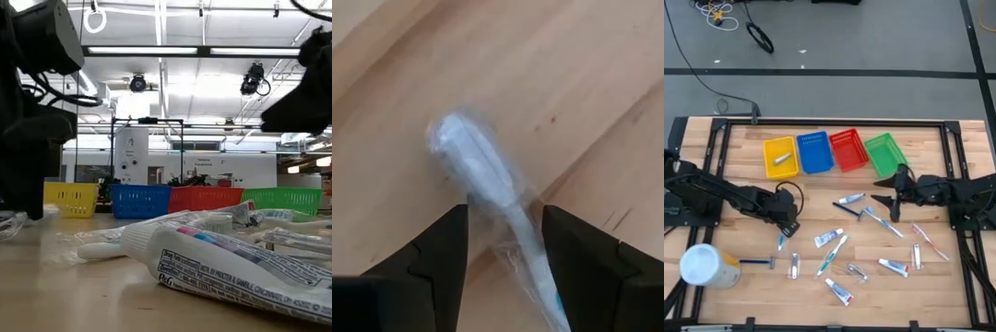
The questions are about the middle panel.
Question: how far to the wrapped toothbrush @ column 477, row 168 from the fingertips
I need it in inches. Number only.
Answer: 0.9

